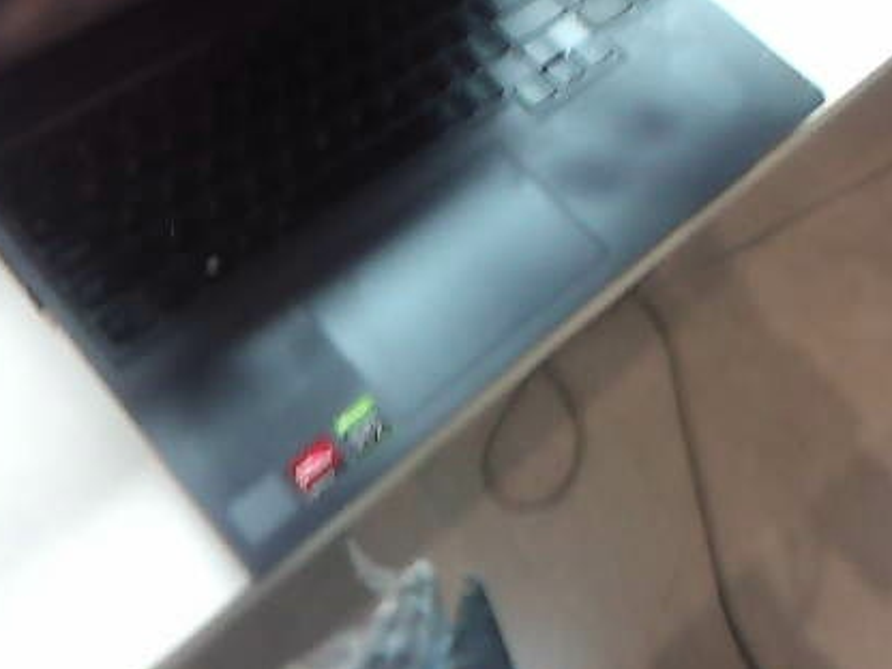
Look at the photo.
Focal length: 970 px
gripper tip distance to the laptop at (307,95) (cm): 39
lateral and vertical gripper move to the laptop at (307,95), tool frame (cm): left: 10; down: 9
